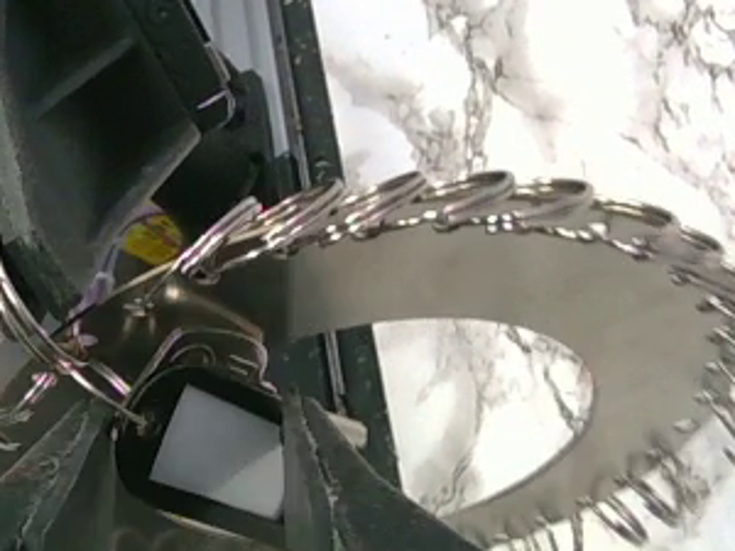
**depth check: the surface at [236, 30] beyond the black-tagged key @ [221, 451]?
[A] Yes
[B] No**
A

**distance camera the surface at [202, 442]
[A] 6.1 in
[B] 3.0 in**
A

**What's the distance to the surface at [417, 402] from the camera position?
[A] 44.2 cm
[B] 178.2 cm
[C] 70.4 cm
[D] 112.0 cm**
A

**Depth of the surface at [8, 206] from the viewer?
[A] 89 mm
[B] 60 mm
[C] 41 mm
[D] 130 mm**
D

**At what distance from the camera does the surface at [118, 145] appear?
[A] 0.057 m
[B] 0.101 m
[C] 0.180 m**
C

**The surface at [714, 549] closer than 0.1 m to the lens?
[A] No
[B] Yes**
A

